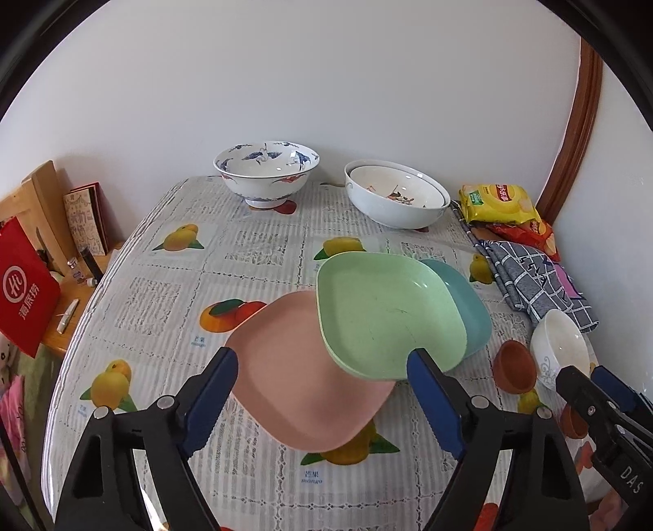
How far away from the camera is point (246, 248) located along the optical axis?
1.088ft

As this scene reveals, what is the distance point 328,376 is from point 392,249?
212 millimetres

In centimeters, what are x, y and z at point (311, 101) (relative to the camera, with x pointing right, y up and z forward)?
(-2.1, 35.2, 39.1)

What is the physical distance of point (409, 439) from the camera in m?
0.190

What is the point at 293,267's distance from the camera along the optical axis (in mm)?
318

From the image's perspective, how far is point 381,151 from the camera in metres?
0.466

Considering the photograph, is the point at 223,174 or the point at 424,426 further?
the point at 223,174

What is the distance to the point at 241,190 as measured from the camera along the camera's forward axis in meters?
0.350

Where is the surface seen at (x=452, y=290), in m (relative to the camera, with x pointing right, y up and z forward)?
(0.176, -0.008, 0.308)

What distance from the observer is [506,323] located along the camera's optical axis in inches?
11.57

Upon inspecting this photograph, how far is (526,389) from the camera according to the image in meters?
0.198

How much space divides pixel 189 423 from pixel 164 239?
35.3 centimetres

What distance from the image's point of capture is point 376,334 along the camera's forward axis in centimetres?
23.1

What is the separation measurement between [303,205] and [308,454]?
1.234 feet

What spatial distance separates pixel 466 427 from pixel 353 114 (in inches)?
20.35

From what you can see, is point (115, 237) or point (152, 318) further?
point (115, 237)
